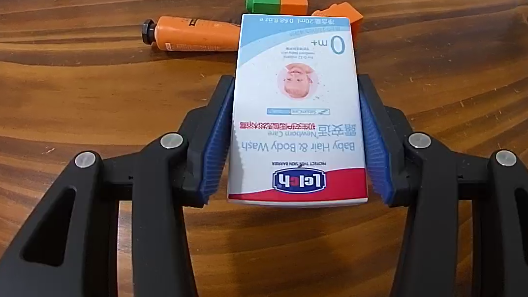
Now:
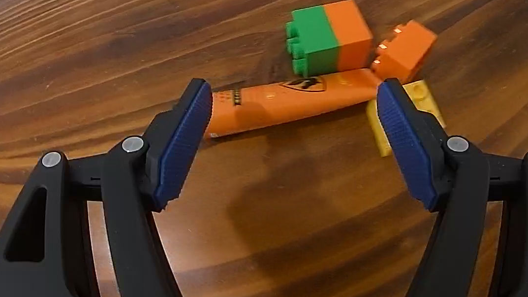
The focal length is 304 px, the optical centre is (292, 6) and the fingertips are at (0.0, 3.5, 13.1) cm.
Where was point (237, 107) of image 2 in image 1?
[189, 27]
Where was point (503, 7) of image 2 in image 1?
[454, 26]
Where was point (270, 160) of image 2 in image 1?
[206, 78]
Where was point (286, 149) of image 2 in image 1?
[220, 73]
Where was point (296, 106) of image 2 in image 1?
[233, 38]
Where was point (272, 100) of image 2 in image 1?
[217, 29]
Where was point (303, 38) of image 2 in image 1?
out of view
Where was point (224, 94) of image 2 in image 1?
[184, 19]
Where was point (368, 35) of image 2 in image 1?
[305, 2]
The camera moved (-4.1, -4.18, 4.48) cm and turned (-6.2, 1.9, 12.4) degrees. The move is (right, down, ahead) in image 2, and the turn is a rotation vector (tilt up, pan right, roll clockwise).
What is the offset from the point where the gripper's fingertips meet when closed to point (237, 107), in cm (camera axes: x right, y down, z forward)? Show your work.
Same point in image 1: (189, 27)
Lens distortion: small
Corrected for the turn = (189, 27) rotated by (6.2, -1.9, -12.4) degrees = (182, 17)
Disparity in y = 17 - 107 = -90 px
Pixels from centre = 17 - 6 = 11 px
Depth = (focal length · move down - pixels from centre · move ahead) / disparity = (304 · (-4.18) - 11 · 4.48) / (-90) = (-1270.72 - 49.28) / (-90) = -1320 / (-90) = 14.7 cm
Right of the camera ≈ -2.8 cm
Down from the camera ≈ 5.1 cm
From the fingertips = (right, down, depth) - fingertips = (-2.8, 5.1, 14.7) - (0.0, 3.5, 13.1) = (-2.8, 1.6, 1.6) cm
Between the fingers? no
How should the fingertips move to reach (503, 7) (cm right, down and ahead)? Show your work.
Same point in image 1: (454, 26)
Lens distortion: too large to triangulate
Depth ≈ 21.5 cm
Right of the camera ≈ 18.1 cm
Down from the camera ≈ 0.0 cm
From the fingertips = (right, down, depth) - fingertips = (18.1, 0.0, 21.5) - (0.0, 3.5, 13.1) = (18.1, -3.5, 8.4) cm
Between the fingers? no
